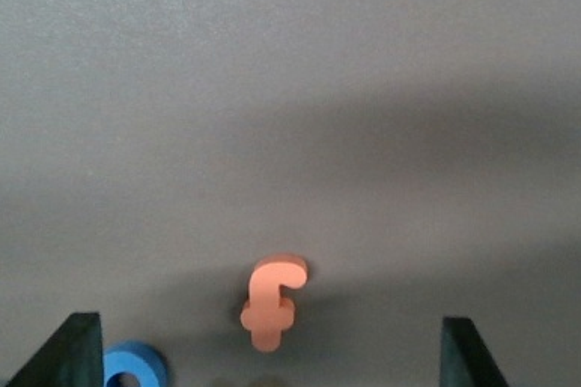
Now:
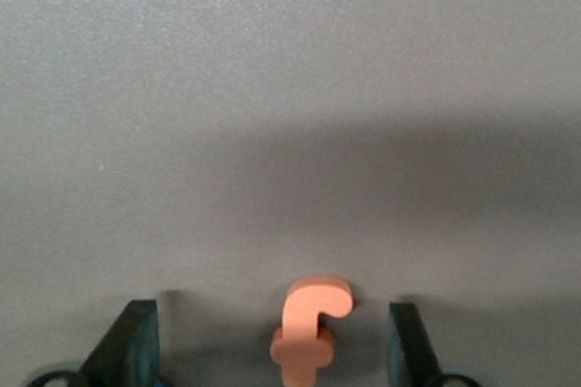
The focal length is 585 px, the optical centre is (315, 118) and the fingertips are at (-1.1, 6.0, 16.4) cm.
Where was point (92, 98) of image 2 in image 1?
[80, 114]
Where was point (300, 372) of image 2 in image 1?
[267, 335]
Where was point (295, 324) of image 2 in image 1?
[260, 296]
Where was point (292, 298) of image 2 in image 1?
[256, 274]
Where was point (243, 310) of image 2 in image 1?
[217, 284]
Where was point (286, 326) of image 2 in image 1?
[252, 298]
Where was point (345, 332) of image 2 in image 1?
[303, 299]
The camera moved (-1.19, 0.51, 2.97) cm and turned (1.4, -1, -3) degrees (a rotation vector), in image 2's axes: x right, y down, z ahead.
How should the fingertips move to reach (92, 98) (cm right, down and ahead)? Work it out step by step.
Match in image 1: (80, 114)
Lens distortion: small
With the camera's turn undone = (80, 114) rotated by (-1.4, 1, 3) degrees = (92, 116)
Disparity in y = 116 − 98 = 18 px
Pixels from centre = 116 − 118 = -2 px
Depth = (focal length × move down − pixels from centre × move ahead) / disparity = (585 × 0.51 − (-2) × 2.97) / 18 = (298.35 − (-5.94)) / 18 = 304.29 / 18 = 16.9 cm
Right of the camera = (x − centre x) × depth / focal length = (92 − 315) × 16.9 / 585 = -6.4 cm
Down from the camera = (y − centre y) × depth / focal length = (98 − 118) × 16.9 / 585 = -0.6 cm
From the fingertips = (right, down, depth) − fingertips = (-6.4, -0.6, 16.9) − (-1.1, 6.0, 16.4) = (-5.3, -6.6, 0.5) cm
Would closing now pinch that exact spot? no
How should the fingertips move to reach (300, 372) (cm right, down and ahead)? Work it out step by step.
Match in image 1: (267, 335)
Lens distortion: small
With the camera's turn undone = (267, 335) rotated by (-1.4, 1, 3) degrees = (265, 348)
Disparity in x = 265 − 300 = -35 px
Pixels from centre = 265 − 315 = -50 px
Depth = (focal length × move right − pixels from centre × move ahead) / disparity = (585 × (-1.19) − (-50) × 2.97) / (-35) = (-696.15 − (-148.5)) / (-35) = -547.65 / (-35) = 15.6 cm
Right of the camera = (x − centre x) × depth / focal length = (300 − 315) × 15.6 / 585 = -0.4 cm
Down from the camera = (y − centre y) × depth / focal length = (372 − 118) × 15.6 / 585 = 6.8 cm
From the fingertips = (right, down, depth) − fingertips = (-0.4, 6.8, 15.6) − (-1.1, 6.0, 16.4) = (0.7, 0.8, -0.8) cm
Would closing now pinch that exact spot? yes
